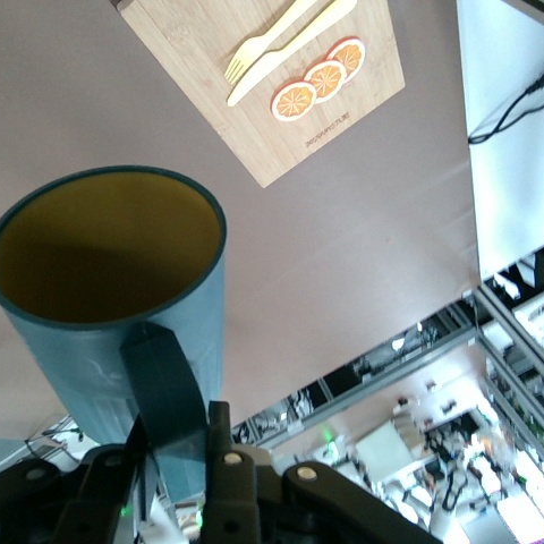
Side to side, the width of the handle at column 163, row 392 is about 18 mm.
